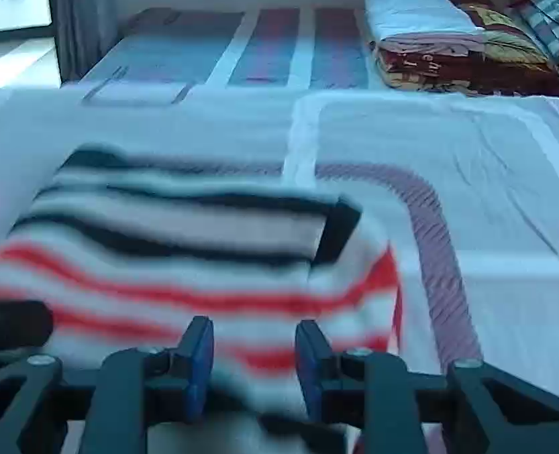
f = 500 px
How far is the garment at [200, 259] from where the picture was taken, in centimeters? -> 24.2 cm
How distant is the garment at [200, 259] from the spot at [41, 145], in centimeters? -> 25.2 cm
Please tell me the depth of the spot at [381, 76] as seen from the camera. Use centimeters. -> 124.5 cm
So how far is the spot at [381, 76] from the spot at [468, 323], in centimeters? -> 109.2 cm
Farther one, the spot at [1, 218] or the spot at [41, 145]? -> The spot at [41, 145]
Report the depth value at the spot at [31, 261]. Use centimeters. -> 22.2 cm
